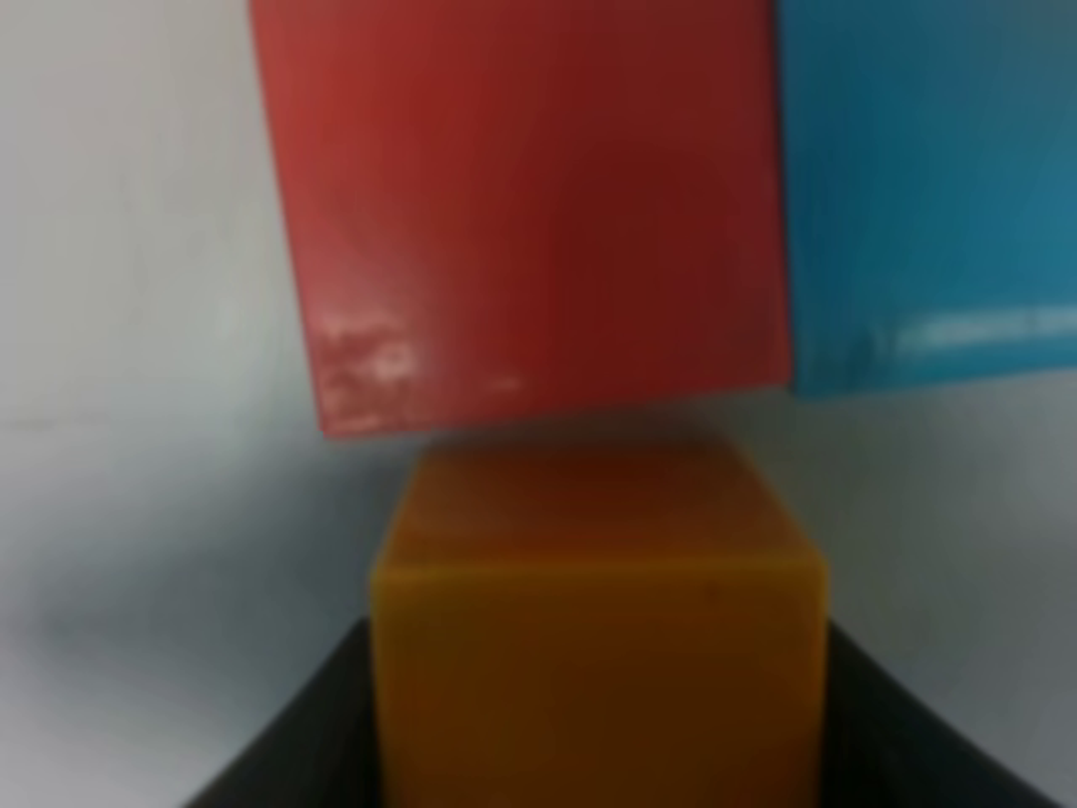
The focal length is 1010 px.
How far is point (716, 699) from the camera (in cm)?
9.6
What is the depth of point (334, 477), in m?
0.13
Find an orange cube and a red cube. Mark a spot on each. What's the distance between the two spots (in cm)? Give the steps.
Orange cube: pixel (598, 633), depth ≈ 9.4 cm
Red cube: pixel (530, 209), depth ≈ 9.3 cm
Offset in the image plane ≈ 4.0 cm
Depth offset = 9.4 - 9.3 = 0.1 cm
Total distance = √(offset in the image plane² + depth offset²) = √(4.0² + 0.1²) = 4.0 cm
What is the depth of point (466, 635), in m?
0.09
